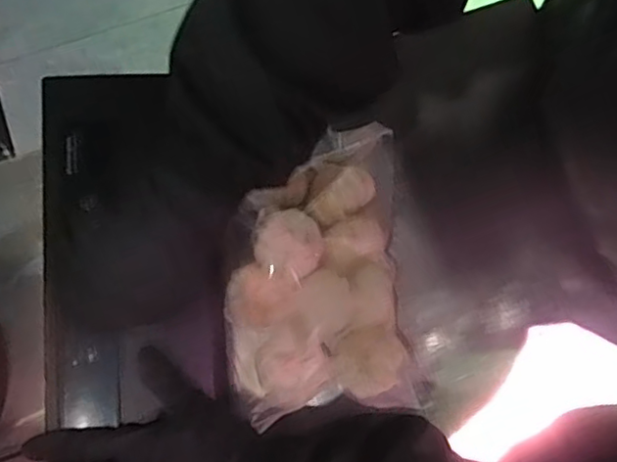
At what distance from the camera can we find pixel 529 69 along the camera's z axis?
586 millimetres

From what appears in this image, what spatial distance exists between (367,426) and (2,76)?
55.62 inches

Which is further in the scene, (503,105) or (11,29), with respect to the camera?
(11,29)

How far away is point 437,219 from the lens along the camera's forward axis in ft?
1.906

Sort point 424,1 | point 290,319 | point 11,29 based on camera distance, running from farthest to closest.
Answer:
point 11,29
point 290,319
point 424,1

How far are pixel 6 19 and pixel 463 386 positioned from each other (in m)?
1.449

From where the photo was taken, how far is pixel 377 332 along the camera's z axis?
507 millimetres

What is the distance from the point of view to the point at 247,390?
52.7cm

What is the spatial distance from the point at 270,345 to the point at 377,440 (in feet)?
0.535

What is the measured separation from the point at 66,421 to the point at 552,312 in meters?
0.420

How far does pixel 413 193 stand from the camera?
0.573 meters

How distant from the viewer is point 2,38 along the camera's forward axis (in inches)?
58.40

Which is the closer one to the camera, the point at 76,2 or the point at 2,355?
the point at 2,355

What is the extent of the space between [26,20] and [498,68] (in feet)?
4.283

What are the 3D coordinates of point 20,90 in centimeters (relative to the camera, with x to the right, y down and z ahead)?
(-69.5, -33.8, 148.2)

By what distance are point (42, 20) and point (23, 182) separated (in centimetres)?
110.7

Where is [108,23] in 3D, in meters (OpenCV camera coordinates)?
(-0.491, -0.508, 1.508)

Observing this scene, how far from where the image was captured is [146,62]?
1.525 meters

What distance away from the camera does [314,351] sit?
50.3 cm

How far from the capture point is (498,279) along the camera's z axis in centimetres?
56.4

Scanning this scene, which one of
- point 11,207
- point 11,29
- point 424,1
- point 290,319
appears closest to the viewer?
point 424,1

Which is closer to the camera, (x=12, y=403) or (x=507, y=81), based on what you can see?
(x=12, y=403)

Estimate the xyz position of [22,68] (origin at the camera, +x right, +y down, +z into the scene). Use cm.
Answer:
(-69.0, -39.3, 148.3)
